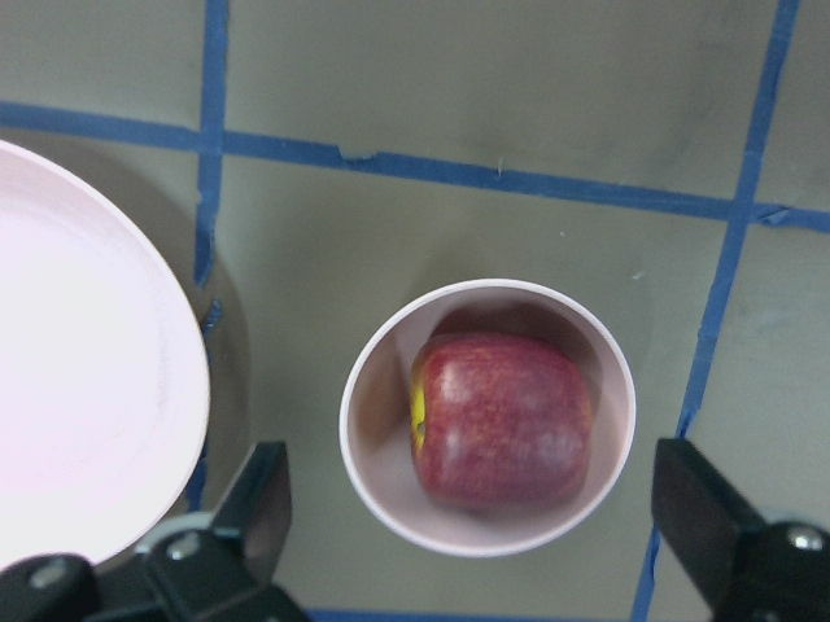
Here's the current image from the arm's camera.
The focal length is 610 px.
Lateral offset, tool tip to the bowl at (x=506, y=305)? Tell me briefly.
=> I'd say 2.1 centimetres right.
which way to nudge the arm for the apple, left or right
Tell me briefly.
=> Going by the photo, right.
From the fingertips, how far forward (along the gripper axis) is the bowl at (x=506, y=305)? Tell me briefly.
=> 10.9 centimetres ahead.
